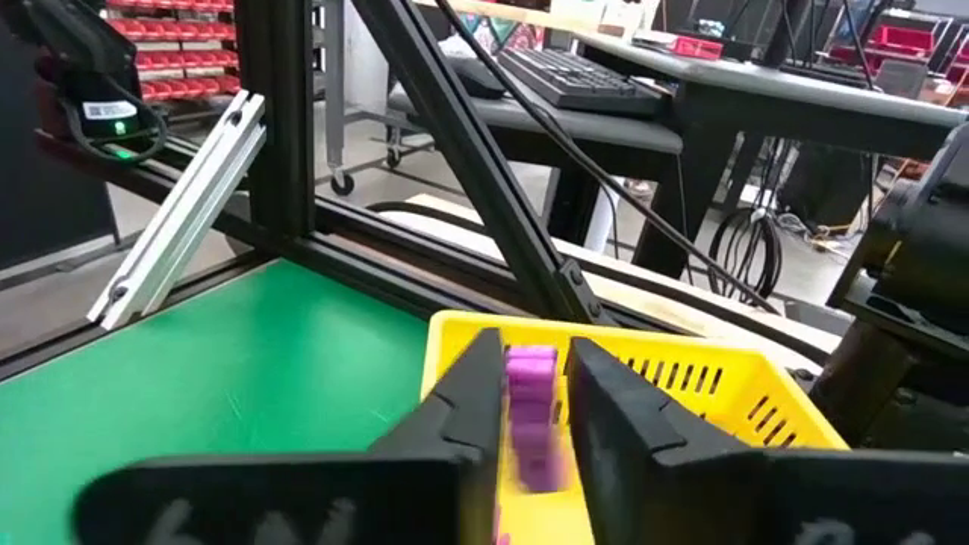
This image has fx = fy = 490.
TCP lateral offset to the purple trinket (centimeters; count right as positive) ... -0.2
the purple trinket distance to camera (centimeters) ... 10.6
